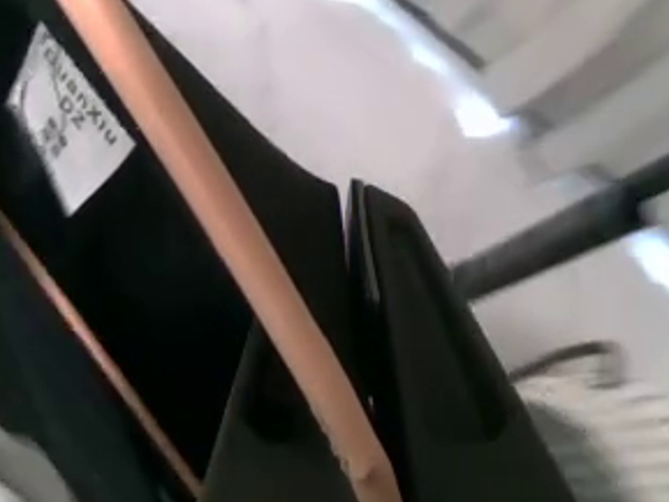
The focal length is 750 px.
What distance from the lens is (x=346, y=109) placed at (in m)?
1.308

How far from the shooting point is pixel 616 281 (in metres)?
1.393

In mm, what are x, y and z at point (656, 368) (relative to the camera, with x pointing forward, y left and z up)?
(1373, -565, -208)

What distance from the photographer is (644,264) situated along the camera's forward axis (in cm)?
142.3

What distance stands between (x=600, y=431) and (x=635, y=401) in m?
0.093

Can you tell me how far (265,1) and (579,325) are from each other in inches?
31.17

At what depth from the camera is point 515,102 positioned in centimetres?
133.0

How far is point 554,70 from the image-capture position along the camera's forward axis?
1258 millimetres

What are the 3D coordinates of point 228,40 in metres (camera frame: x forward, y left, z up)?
(1.267, 0.185, 0.361)

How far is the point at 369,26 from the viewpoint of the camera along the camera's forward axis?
4.500 feet

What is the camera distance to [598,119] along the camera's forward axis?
124.2 cm

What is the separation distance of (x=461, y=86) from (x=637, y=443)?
74.7cm

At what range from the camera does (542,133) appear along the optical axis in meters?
1.370

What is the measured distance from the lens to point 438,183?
4.364 feet

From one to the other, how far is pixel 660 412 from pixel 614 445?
101 millimetres

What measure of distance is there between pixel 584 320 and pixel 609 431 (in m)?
0.477

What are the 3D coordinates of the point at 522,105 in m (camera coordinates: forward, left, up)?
(1.327, -0.323, 0.255)
